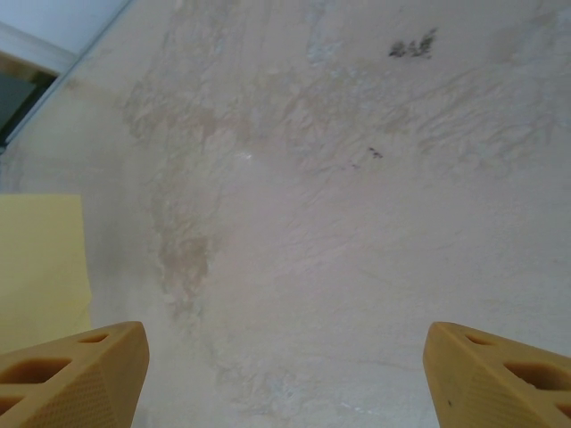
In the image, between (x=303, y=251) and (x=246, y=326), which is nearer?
(x=303, y=251)

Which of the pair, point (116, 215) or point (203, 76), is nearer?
point (203, 76)

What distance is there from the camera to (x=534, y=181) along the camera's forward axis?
189 millimetres

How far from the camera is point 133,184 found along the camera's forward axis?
419 mm

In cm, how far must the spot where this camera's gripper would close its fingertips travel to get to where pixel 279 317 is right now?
19.2

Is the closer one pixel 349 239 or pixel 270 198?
pixel 349 239

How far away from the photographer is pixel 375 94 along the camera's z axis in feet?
0.816

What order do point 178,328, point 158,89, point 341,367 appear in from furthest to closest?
point 158,89
point 178,328
point 341,367

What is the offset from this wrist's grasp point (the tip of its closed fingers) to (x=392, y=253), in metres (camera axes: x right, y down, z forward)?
(0.071, -0.006, 0.138)

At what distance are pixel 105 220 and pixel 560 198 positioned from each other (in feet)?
1.508

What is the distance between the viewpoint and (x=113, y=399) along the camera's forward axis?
0.257ft

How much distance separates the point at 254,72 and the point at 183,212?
15.4 centimetres

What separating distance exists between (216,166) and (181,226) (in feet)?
0.244

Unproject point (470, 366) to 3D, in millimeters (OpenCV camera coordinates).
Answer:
(39, 32, 72)

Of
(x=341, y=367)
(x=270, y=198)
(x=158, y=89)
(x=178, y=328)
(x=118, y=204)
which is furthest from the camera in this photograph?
(x=118, y=204)

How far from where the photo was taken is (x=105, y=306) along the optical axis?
1.416 feet

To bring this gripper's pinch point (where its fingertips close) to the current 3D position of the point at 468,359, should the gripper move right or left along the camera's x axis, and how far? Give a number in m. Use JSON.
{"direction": "right", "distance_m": 0.038}

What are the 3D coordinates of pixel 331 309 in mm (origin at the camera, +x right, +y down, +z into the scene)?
(35, 71, 254)

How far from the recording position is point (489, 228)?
0.200m

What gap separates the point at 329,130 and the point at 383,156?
0.049m

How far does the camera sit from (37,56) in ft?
1.944

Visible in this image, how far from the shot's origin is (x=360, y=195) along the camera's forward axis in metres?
0.248

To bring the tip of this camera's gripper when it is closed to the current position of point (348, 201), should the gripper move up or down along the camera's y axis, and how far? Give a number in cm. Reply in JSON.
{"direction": "up", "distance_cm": 4.1}

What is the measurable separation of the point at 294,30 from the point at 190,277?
9.65 inches

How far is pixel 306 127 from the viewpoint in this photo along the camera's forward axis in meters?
0.280

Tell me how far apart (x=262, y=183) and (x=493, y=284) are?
0.184m

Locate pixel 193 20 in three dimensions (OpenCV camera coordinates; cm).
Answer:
(-9.8, -20.8, 37.8)
